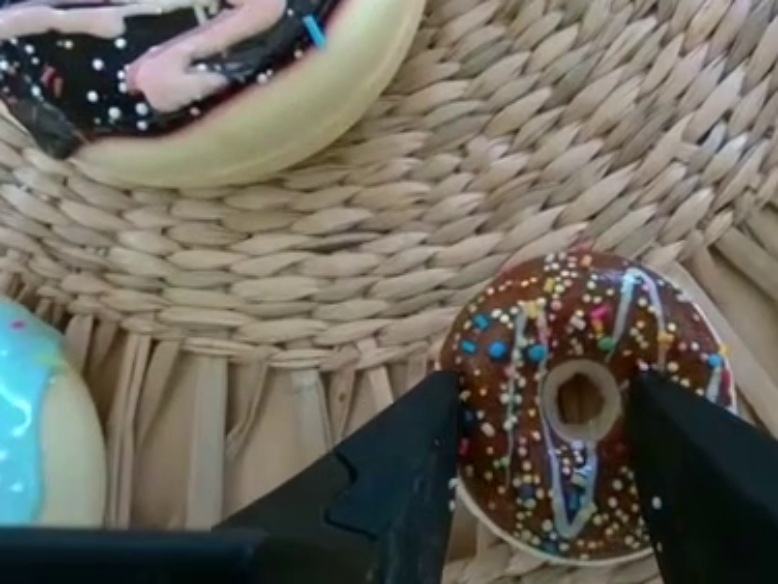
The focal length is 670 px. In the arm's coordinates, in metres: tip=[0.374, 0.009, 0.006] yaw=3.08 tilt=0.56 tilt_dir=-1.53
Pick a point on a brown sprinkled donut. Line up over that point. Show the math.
Brown sprinkled donut: at (580, 319)
Where the gripper would land: (527, 401)
Offset right in the picture ≈ 0.008 m
Offset up in the picture ≈ 0.012 m
Picture right, in the arm's axes = (cos(yaw), sin(yaw)) = (cos(3.08), sin(3.08)) = (-0.998, 0.062)
Picture up, in the arm's axes = (-sin(yaw), cos(yaw)) = (-0.062, -0.998)
Move = offset right * picture right + offset up * picture up = 0.008 * (-0.998, 0.062) + 0.012 * (-0.062, -0.998) = (-0.009, -0.011) m
Target = tip + move = (0.374, 0.009) + (-0.009, -0.011) = (0.365, -0.002) m
Distance to move = sqrt((-0.009)^2 + (-0.011)^2) = 0.014 m
Already lined up (within 0.02 m)? 0.014 < 0.02, so yes
